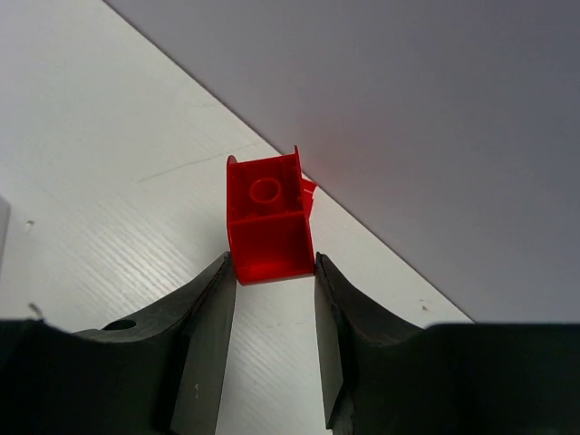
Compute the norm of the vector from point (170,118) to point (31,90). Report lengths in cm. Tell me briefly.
9.9 centimeters or so.
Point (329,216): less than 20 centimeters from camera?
No.
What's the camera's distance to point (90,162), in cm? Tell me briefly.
Roughly 25.6 centimeters from the viewpoint.
